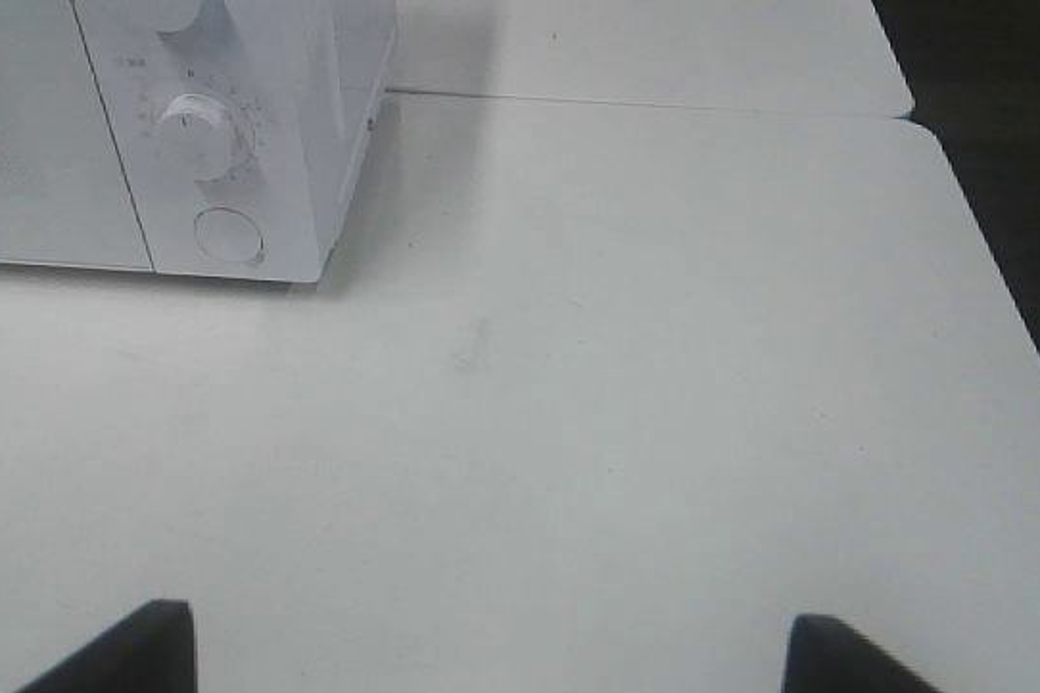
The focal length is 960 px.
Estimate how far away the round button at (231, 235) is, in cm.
51.7
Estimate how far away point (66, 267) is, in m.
0.553
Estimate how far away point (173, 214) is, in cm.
49.9
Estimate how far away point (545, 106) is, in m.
0.684
